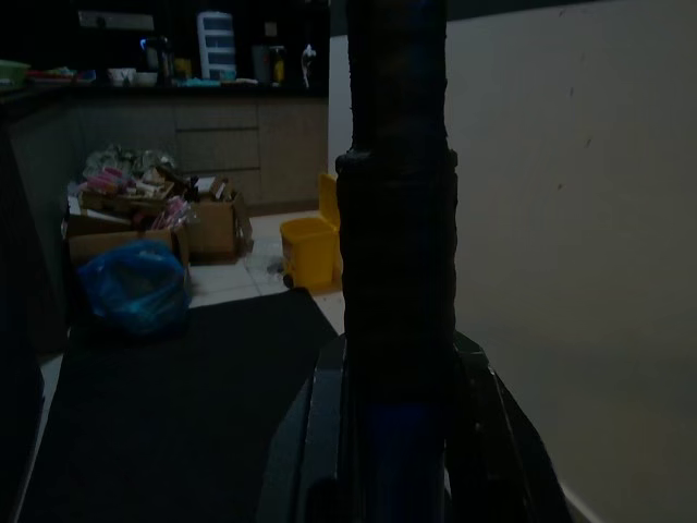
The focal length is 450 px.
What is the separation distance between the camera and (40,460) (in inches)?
41.65

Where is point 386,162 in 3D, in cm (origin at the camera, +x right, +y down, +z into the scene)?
(0.5, -1.6, 7.3)

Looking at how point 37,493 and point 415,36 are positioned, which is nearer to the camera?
point 415,36

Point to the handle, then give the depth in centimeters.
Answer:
(399,274), 7.9 centimeters

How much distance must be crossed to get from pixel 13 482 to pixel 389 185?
1.24 metres

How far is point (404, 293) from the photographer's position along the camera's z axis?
0.261ft

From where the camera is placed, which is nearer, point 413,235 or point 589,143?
point 413,235

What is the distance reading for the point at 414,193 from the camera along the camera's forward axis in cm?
7.3

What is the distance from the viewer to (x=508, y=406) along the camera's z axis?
0.08m

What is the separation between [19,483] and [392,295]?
4.125 feet

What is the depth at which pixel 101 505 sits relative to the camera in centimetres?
95.6

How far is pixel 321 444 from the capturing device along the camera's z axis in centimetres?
6.7

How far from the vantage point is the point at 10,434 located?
0.96 metres

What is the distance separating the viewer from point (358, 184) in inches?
2.90

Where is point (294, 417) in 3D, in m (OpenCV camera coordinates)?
(-0.010, 0.027, 0.076)

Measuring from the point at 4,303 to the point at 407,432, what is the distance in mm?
1279

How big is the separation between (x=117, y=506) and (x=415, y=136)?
1.17m
